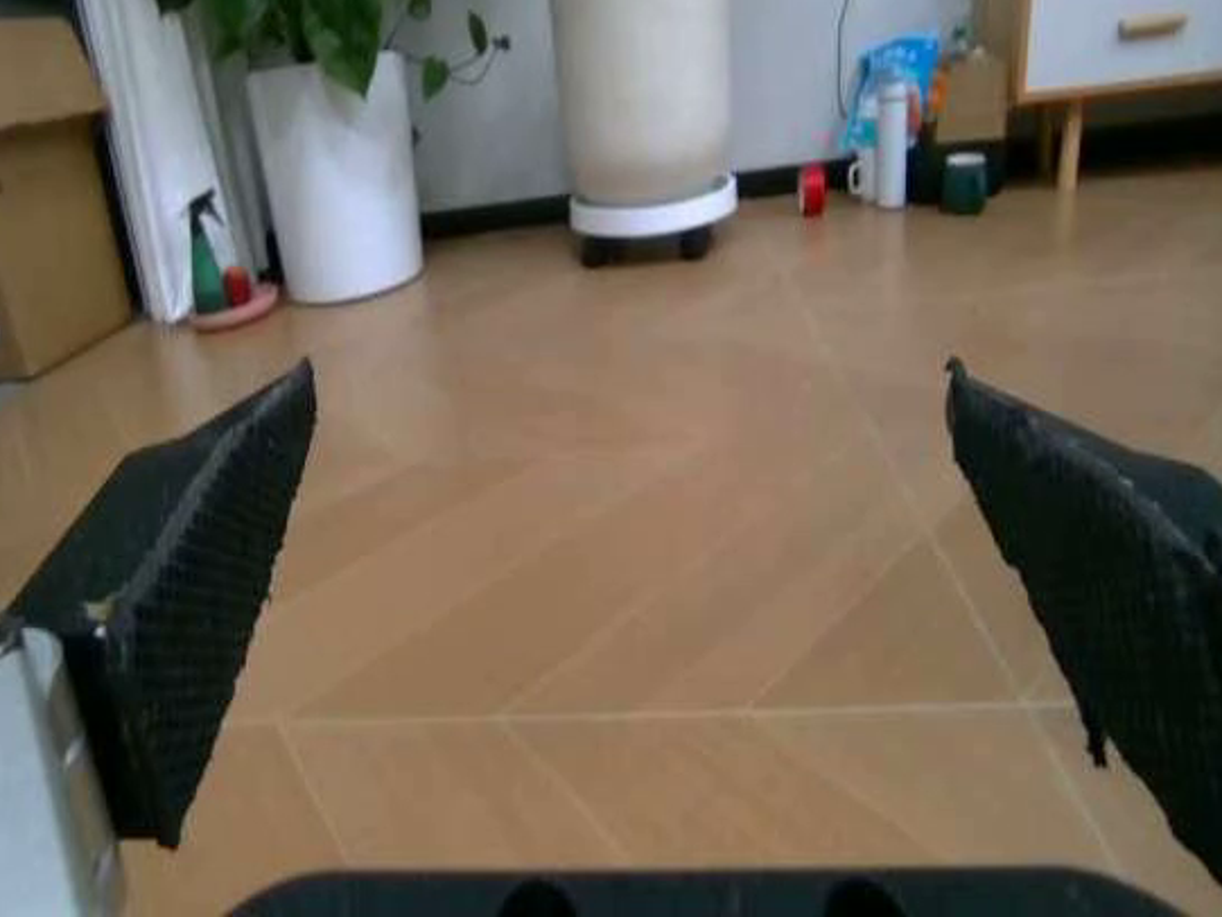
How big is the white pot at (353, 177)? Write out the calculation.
True size ≈ 34.0 cm
Edges: (267, 189), (411, 170)
Size in the image = √((411 − 267)² + (189 − 170)²) = 145 px
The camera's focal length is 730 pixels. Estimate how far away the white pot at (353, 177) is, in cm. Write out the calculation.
Distance from the camera = focal length × true size ÷ size in the image = 730 × 34.0 ÷ 145 = 171.2 cm
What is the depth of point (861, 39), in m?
1.964
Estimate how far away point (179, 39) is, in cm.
172.9
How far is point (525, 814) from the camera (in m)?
0.548
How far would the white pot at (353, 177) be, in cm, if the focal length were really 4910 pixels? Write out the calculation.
Distance from the camera = focal length × true size ÷ size in the image = 4910 × 34.0 ÷ 145 = 1151.3 cm
